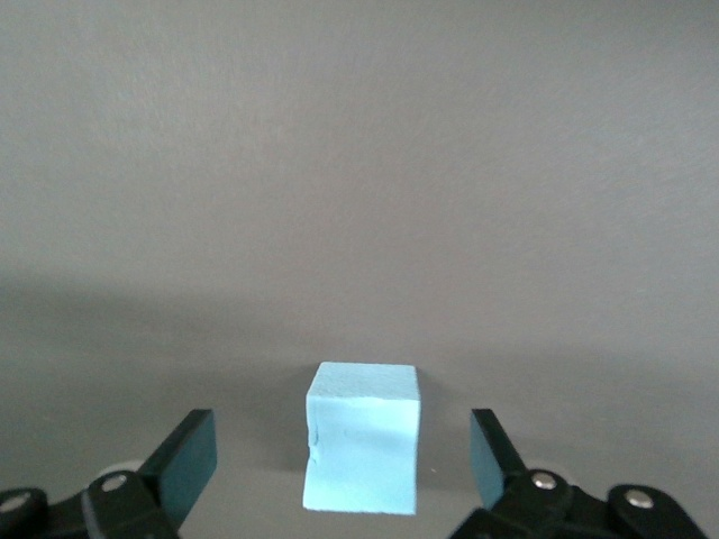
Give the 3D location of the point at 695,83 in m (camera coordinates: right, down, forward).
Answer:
(0.198, -0.112, 0.256)

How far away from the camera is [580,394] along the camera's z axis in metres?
0.276

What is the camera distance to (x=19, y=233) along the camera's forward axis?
0.892 ft

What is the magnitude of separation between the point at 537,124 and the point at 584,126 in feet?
0.094

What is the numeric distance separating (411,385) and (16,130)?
28.4cm

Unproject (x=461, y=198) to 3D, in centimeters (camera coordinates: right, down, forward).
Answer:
(6.0, -4.5, 26.5)

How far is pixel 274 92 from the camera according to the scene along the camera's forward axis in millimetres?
261

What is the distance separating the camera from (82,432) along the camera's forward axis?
0.284 metres

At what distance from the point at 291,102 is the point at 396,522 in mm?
278

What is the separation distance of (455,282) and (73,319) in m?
0.245

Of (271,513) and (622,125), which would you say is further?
(271,513)

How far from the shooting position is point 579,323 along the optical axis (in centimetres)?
27.2

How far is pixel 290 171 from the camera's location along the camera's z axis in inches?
10.44

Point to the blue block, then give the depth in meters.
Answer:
(363, 438), 0.215 meters

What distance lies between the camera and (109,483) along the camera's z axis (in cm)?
10.6

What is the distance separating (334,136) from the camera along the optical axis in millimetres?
263
